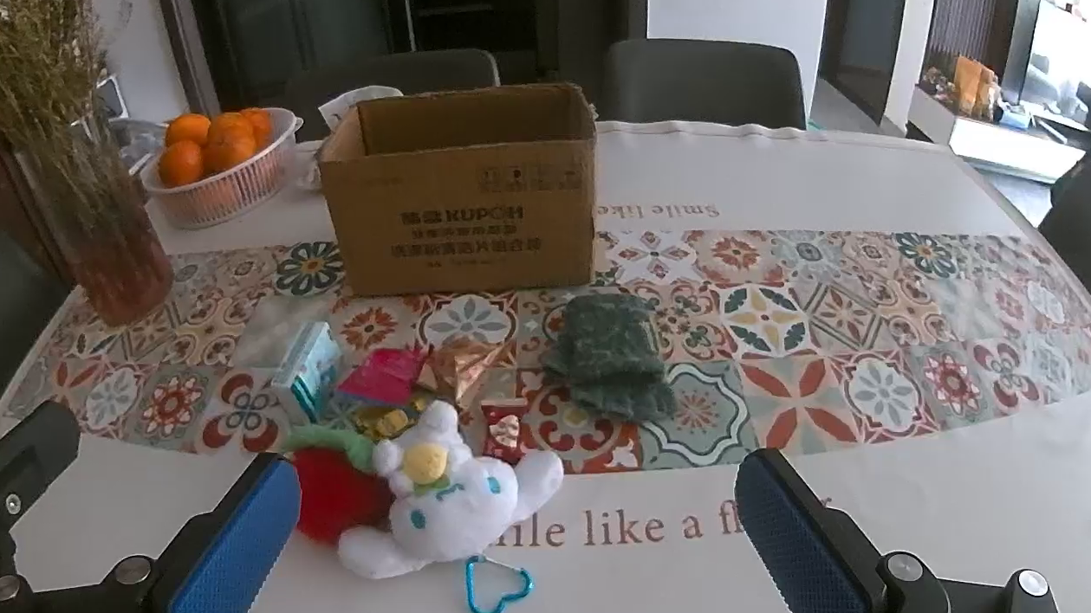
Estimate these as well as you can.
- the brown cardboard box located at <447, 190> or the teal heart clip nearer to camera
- The teal heart clip
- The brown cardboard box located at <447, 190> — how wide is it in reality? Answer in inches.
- Roughly 8.9 inches
